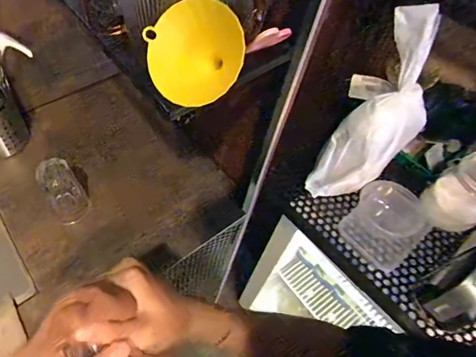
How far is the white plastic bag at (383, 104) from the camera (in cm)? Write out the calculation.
Endpoints: (435, 3), (346, 194)
Real size ≈ 39.3 cm
Size in the image = √((435 − 346)² + (194 − 3)²) = 211 px
Focal length ≈ 360 px
Distance = focal length × real size ÷ size in the image = 360 × 39.3 ÷ 211 = 67.1 cm
